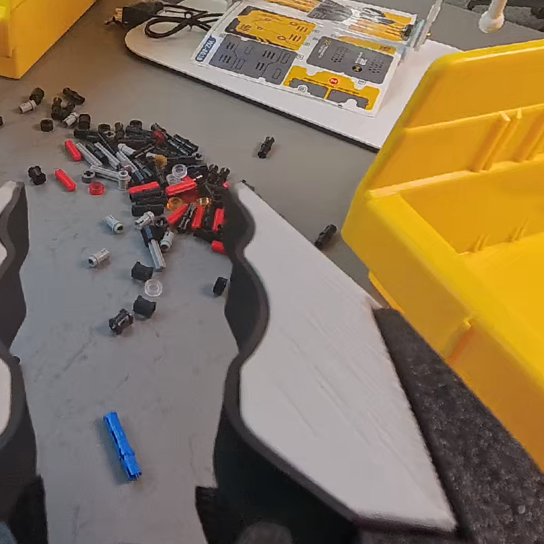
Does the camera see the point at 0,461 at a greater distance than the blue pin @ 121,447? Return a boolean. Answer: False
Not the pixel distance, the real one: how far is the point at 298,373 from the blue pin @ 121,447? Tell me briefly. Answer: That's roughly 118 mm.
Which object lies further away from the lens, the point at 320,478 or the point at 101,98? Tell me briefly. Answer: It would be the point at 101,98.
